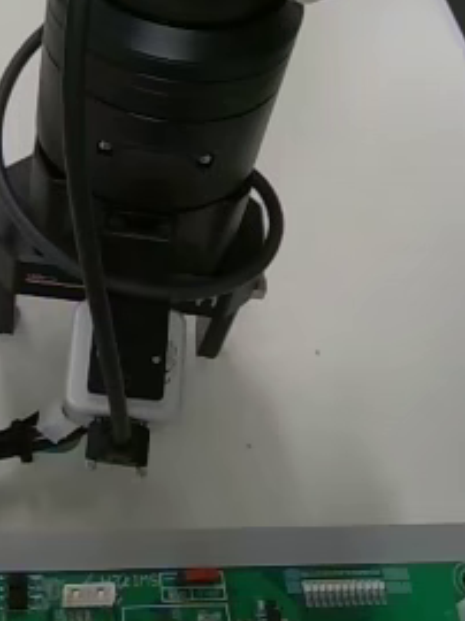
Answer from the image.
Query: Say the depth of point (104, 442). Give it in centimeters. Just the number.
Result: 31.9
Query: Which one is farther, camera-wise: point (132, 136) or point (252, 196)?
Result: point (252, 196)
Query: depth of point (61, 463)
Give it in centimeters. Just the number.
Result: 41.2
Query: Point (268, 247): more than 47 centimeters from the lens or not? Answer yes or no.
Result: no
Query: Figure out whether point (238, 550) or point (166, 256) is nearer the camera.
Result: point (238, 550)
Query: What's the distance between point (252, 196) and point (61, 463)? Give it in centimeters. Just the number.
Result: 14.8
